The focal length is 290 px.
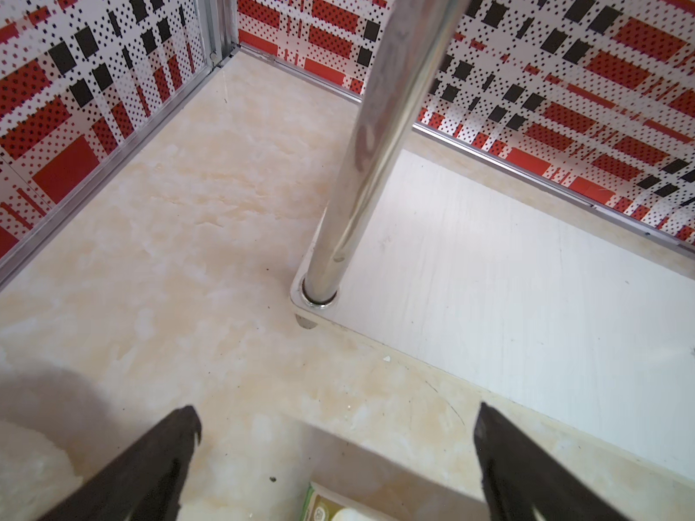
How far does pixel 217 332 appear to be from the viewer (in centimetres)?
25.2

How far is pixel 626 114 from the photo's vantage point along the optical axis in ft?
1.369

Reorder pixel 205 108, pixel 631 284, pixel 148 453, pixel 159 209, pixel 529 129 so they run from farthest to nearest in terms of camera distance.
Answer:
pixel 529 129, pixel 205 108, pixel 631 284, pixel 159 209, pixel 148 453

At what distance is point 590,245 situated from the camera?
0.325 m

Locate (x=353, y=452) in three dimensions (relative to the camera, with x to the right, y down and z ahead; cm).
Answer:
(0.4, 14.7, 24.1)

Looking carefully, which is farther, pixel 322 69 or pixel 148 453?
pixel 322 69

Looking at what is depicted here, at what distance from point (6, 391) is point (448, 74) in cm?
57.5

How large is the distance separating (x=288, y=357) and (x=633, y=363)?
0.303 m

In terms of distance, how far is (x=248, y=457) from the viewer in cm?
22.1

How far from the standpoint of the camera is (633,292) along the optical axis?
1.016 feet

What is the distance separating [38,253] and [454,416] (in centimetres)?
39.6

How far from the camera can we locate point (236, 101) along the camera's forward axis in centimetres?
37.8

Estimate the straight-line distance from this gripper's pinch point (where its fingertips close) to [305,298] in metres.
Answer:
0.125

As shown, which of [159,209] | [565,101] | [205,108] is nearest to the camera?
[159,209]

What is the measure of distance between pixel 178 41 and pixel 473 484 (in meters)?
0.591

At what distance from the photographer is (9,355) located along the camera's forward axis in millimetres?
206

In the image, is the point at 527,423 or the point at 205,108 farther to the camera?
the point at 205,108

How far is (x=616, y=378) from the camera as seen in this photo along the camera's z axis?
259 millimetres

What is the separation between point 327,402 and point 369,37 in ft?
1.488

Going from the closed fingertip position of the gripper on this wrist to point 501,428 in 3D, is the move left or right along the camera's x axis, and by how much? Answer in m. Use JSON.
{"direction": "right", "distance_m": 0.046}

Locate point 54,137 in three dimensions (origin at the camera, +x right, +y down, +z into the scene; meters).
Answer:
(-0.298, -0.117, 0.277)

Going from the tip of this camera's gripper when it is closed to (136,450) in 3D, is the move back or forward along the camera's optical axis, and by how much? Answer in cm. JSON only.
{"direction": "back", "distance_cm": 2.2}

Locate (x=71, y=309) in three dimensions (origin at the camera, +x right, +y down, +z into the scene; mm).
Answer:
(-230, 38, 230)

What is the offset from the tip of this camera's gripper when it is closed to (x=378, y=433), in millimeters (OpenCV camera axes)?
(31, 89, 157)

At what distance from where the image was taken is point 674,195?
1.589 ft

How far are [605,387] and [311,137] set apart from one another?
38.2cm

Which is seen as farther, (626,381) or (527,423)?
(527,423)
